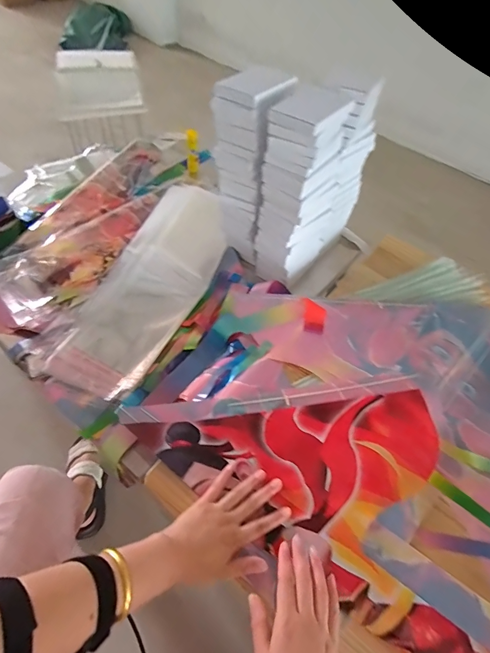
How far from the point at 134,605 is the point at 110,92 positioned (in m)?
1.631

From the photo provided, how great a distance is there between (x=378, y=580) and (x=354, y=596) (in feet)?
0.126

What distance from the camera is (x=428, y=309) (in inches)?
28.84

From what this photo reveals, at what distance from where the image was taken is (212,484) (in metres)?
0.520

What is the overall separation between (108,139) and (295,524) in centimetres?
179.5

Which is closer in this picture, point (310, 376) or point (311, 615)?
point (311, 615)

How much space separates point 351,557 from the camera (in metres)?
0.485

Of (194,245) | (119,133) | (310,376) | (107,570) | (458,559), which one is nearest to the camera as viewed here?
(107,570)

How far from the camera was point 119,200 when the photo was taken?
91.8 cm

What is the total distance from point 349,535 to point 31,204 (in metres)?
0.984

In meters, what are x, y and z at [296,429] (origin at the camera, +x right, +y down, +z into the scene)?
(0.081, 0.160, 0.577)

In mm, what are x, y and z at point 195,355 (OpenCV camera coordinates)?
(-93, 55, 699)

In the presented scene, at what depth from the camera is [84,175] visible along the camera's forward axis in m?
0.991

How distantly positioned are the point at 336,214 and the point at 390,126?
186.1 cm

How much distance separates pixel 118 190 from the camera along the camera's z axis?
936mm

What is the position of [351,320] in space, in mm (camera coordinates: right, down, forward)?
(203, -12, 704)

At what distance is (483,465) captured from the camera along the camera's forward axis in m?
0.565

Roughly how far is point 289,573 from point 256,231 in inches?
22.80

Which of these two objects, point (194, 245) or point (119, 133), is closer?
point (194, 245)

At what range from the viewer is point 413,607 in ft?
1.512

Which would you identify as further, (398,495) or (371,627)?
(398,495)

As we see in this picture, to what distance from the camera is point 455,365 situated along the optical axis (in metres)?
0.668

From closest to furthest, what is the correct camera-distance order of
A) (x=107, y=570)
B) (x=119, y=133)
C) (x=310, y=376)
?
(x=107, y=570), (x=310, y=376), (x=119, y=133)
